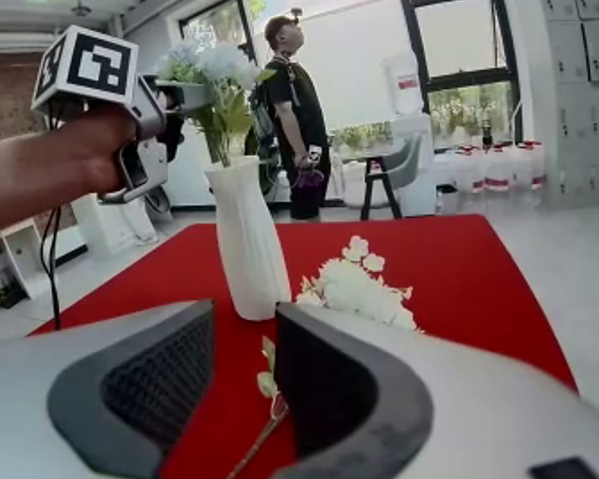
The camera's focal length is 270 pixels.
What's the depth of the white vase @ (249, 243) in this frame? 36.2 cm
Relative to the camera, is pixel (249, 184) nearer than pixel (34, 117)? yes
depth of pixel (483, 111) 231.7 cm
What's the distance from my viewpoint to pixel (227, 38)? 253.0 cm
Work out how far pixel (396, 311) is from the camera's viewpoint. 27.7 cm
